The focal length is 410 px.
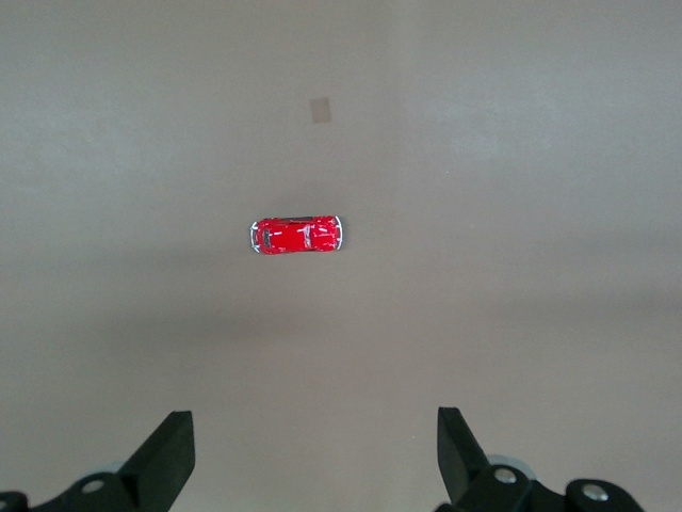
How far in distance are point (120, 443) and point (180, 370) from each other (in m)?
0.14

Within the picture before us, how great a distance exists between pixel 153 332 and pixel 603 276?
0.62m

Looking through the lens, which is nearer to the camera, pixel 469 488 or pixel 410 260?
pixel 469 488

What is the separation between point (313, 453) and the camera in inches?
23.97

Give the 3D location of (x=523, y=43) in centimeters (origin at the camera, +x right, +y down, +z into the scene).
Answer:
(21.4, -25.9, 48.9)

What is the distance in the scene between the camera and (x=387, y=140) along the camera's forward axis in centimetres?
51.3

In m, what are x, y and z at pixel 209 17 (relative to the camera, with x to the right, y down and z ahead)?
(-0.158, -0.284, 0.479)

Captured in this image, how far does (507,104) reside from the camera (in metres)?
0.50

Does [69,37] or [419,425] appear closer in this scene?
[69,37]

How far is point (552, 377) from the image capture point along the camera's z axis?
58.6 centimetres

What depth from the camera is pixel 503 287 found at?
1.828 ft

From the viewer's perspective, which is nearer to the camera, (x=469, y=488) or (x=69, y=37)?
(x=469, y=488)

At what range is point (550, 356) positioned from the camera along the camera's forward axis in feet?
1.90

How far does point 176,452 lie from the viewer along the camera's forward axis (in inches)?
5.33

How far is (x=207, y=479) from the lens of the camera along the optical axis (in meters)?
0.61

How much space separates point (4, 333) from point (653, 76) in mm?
898

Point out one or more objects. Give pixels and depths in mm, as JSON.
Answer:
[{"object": "beetle", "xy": [296, 236], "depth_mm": 503}]

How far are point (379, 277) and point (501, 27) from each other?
0.34 m
